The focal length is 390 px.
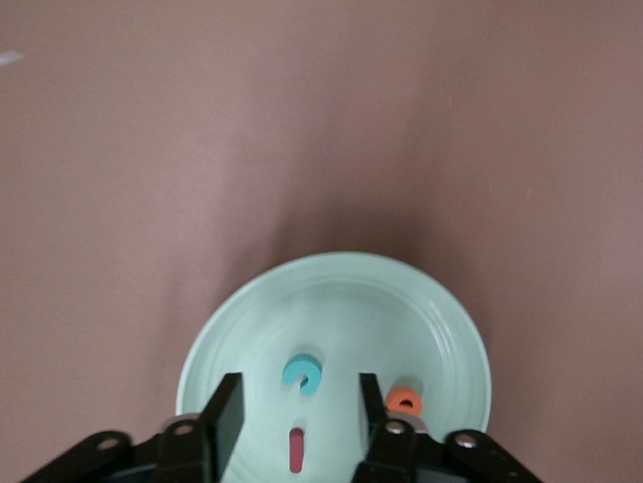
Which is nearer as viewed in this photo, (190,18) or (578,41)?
(190,18)

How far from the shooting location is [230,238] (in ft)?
0.804

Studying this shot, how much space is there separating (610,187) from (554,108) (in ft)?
0.231

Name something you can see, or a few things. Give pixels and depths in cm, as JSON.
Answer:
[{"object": "green plate", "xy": [442, 311], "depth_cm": 24.8}]

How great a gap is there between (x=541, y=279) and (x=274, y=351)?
19.2 cm

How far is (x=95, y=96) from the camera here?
22.7cm

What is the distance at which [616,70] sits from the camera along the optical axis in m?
0.264

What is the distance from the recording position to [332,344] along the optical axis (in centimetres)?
25.4

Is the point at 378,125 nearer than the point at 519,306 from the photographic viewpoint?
Yes

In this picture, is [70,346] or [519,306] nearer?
[70,346]

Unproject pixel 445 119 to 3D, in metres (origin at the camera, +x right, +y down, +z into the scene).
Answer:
(0.079, -0.083, 0.253)

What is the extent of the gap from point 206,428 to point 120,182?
0.564 ft

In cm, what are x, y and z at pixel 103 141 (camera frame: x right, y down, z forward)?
(-13.1, -6.2, 23.0)

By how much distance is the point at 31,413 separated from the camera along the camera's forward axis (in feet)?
0.794

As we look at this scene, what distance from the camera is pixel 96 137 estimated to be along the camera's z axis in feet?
0.753

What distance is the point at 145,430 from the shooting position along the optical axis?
9.91 inches

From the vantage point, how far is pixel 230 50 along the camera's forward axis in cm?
23.3

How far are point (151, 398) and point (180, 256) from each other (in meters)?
0.095
